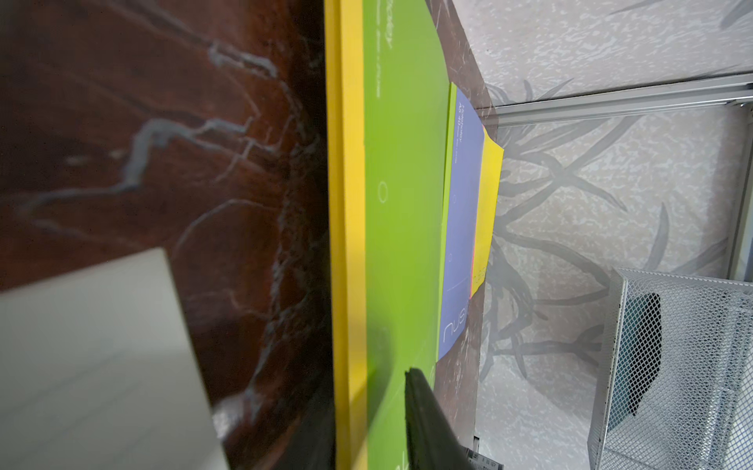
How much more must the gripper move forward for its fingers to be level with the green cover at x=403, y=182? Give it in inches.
Approximately 2.0 in
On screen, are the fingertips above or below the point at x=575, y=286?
Below
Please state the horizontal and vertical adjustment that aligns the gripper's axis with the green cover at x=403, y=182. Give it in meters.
0.013 m to the right and 0.055 m up
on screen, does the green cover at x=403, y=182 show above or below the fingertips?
Above
